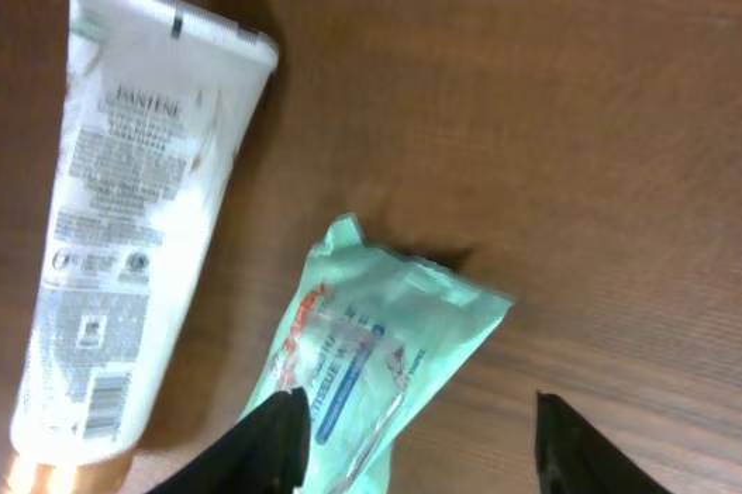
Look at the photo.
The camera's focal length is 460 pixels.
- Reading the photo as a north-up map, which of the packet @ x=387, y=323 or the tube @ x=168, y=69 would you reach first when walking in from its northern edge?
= the tube
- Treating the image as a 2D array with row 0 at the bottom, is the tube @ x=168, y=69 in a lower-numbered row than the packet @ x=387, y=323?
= no
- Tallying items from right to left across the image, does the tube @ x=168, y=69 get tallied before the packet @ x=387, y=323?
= no
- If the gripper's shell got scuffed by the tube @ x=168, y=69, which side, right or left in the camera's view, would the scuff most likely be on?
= left
